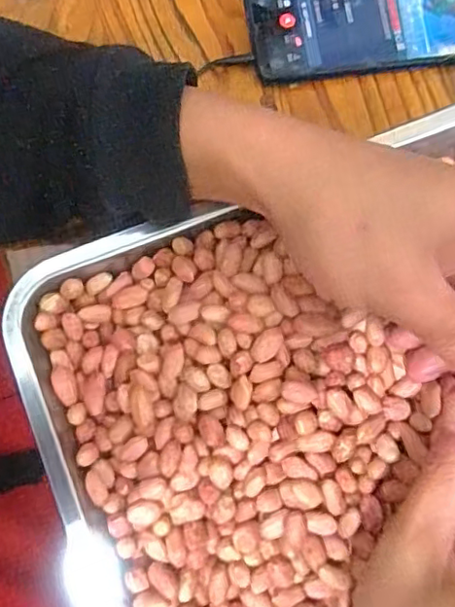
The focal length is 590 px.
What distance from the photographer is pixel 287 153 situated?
0.748 ft

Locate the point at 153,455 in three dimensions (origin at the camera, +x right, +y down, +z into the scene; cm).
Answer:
(-3.6, 7.2, 29.6)

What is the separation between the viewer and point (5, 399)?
1.587ft

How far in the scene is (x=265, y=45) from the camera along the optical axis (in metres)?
0.337

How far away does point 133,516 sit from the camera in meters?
0.293

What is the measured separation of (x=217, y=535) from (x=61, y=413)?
0.096m

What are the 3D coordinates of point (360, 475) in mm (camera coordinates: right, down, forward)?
(64, 80, 288)

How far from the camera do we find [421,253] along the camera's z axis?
21.5cm

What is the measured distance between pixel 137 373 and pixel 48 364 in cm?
4.8

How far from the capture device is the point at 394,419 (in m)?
0.293

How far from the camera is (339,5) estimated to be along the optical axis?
1.118 ft

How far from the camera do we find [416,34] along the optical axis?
0.344 m

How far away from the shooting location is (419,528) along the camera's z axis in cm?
22.9

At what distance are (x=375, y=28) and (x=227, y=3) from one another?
9.2 cm

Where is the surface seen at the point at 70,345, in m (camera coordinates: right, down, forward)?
(-0.082, 0.020, 0.312)

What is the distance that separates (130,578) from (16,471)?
27.2cm

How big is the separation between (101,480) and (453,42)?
32.1 centimetres
